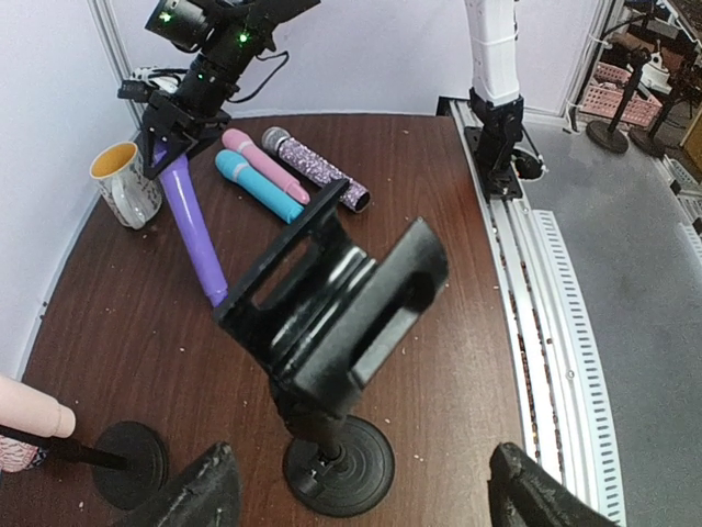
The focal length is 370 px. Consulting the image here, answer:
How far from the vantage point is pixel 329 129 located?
0.677m

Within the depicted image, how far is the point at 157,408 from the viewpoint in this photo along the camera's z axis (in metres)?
0.381

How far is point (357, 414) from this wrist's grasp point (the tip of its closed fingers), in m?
0.309

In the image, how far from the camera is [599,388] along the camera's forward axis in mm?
390

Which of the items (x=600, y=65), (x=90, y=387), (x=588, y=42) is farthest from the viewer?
(x=600, y=65)

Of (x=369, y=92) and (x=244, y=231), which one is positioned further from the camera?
(x=369, y=92)

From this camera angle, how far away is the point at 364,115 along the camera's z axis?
701 millimetres

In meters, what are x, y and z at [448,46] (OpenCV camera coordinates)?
(0.174, -0.457, 0.630)

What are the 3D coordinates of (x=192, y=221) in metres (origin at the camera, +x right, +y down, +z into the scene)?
(-0.197, -0.063, 0.398)

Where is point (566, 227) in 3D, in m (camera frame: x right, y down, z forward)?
(0.334, -0.077, 0.535)

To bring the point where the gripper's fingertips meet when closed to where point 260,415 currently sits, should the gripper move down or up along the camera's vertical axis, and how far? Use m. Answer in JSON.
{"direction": "down", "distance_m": 0.104}

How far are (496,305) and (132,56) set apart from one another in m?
0.875

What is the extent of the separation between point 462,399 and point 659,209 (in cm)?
58.5

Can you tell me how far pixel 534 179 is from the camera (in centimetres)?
59.8

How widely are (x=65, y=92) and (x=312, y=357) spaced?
763mm

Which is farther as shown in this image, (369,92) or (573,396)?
(369,92)

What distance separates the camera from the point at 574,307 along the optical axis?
0.455 metres

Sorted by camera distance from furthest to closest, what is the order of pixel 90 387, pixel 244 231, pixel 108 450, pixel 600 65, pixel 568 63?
1. pixel 600 65
2. pixel 568 63
3. pixel 244 231
4. pixel 90 387
5. pixel 108 450

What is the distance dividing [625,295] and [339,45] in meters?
0.682

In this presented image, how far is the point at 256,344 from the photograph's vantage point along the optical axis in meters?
0.091

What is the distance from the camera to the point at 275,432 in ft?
1.227

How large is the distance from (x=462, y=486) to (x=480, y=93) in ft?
1.677

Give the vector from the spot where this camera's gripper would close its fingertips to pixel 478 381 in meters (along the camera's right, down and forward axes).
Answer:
(0.136, 0.071, 0.312)

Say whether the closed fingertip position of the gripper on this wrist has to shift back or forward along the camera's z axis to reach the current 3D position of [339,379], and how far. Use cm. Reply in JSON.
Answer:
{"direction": "back", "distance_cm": 2.0}

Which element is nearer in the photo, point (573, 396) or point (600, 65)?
point (573, 396)

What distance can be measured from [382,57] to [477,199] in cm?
35.9

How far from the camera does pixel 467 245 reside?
51.5cm
